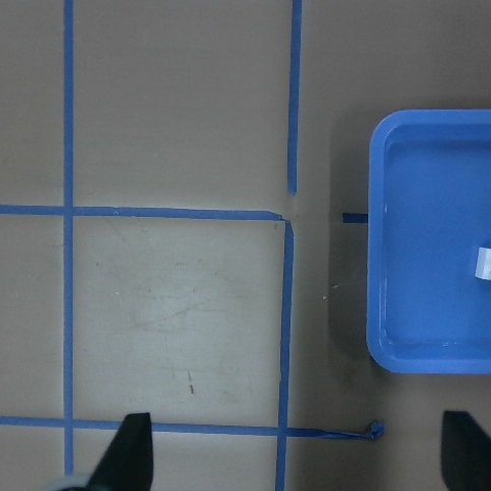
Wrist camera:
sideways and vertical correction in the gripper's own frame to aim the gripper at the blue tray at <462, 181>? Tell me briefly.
Move 198 mm right and 90 mm up.
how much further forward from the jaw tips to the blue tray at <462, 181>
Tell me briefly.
347 mm from the fingertips.
